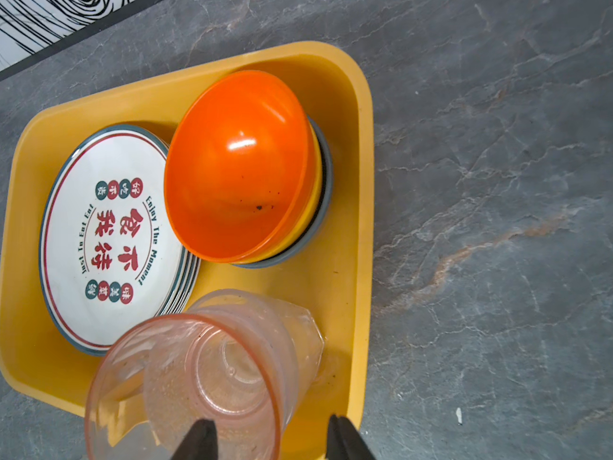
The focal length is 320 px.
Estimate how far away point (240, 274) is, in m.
0.281
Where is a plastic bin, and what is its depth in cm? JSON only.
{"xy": [362, 216], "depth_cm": 17.4}
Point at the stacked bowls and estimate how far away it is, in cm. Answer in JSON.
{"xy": [238, 175], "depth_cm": 22.8}
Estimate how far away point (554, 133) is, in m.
0.201
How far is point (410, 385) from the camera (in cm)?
22.2
